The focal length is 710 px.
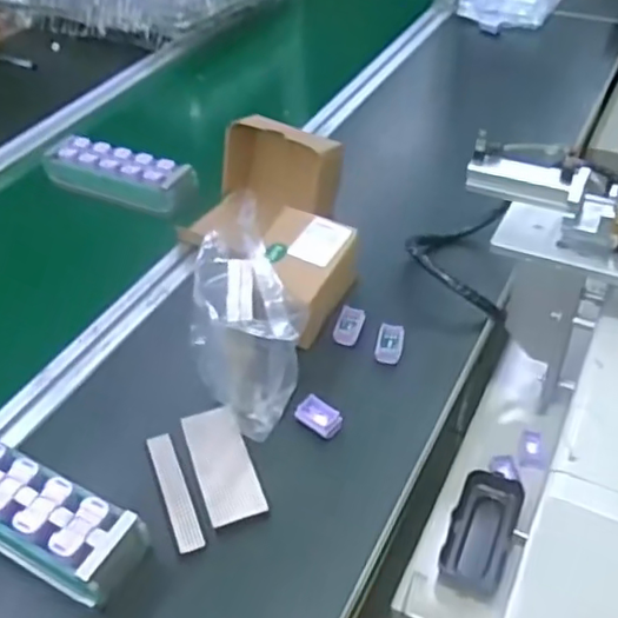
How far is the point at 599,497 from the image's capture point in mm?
485

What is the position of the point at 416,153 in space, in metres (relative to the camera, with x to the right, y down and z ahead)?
(0.190, -0.276, 1.261)

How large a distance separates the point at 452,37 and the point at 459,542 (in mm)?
870

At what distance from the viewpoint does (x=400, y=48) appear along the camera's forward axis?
3.828 ft

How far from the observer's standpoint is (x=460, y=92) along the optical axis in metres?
1.222

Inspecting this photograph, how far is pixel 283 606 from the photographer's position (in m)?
0.479

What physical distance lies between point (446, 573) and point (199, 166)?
0.897m

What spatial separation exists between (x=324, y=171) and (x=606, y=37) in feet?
2.308

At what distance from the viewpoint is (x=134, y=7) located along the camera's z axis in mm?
1113

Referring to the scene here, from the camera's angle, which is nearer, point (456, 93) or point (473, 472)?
point (473, 472)

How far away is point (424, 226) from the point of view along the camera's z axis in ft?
4.271

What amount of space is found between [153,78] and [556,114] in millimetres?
684

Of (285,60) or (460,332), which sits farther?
(285,60)

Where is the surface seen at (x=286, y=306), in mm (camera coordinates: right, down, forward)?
(-17, -2, 528)

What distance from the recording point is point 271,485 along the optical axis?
548 mm

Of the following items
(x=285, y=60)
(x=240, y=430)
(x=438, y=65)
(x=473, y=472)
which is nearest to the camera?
(x=240, y=430)

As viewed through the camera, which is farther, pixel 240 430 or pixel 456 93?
pixel 456 93

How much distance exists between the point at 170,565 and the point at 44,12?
3.450 feet

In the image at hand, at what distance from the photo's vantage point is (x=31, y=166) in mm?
965

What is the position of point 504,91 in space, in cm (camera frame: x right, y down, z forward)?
(33.4, -37.3, 121.9)

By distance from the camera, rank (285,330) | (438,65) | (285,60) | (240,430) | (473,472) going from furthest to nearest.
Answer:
1. (285,60)
2. (438,65)
3. (473,472)
4. (240,430)
5. (285,330)

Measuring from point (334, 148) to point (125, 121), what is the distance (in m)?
0.485

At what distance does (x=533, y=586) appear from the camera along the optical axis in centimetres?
47.8
